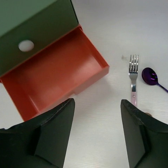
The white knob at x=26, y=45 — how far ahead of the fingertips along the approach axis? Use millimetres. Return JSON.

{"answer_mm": 94}

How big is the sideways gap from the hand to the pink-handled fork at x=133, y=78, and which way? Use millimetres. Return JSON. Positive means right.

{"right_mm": 89}

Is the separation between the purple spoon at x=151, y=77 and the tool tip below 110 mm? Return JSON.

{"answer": false}

